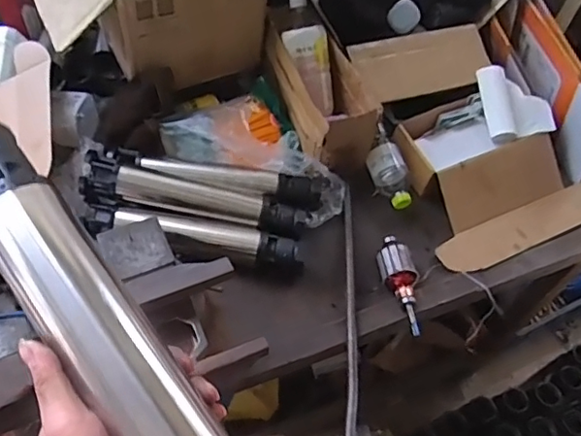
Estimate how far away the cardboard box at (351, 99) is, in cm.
97.2
